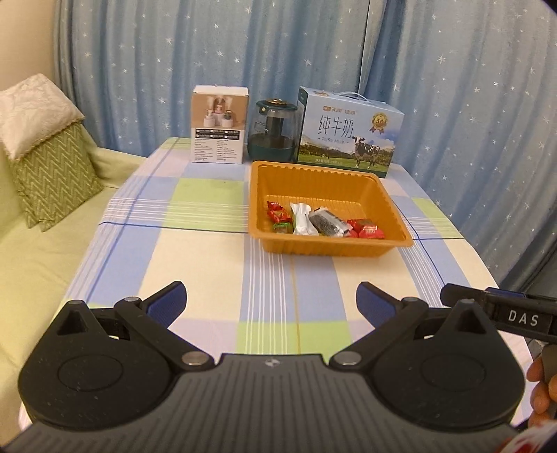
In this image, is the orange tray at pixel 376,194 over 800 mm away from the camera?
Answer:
no
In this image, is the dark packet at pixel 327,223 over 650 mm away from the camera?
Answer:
no
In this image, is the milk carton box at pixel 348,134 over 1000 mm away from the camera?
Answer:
no
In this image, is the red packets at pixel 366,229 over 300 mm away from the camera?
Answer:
yes
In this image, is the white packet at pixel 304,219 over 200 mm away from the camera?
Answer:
yes
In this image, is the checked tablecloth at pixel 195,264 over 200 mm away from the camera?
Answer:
yes
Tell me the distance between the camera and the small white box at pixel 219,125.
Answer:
around 596 mm
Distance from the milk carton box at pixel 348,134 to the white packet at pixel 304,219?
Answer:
around 314 mm
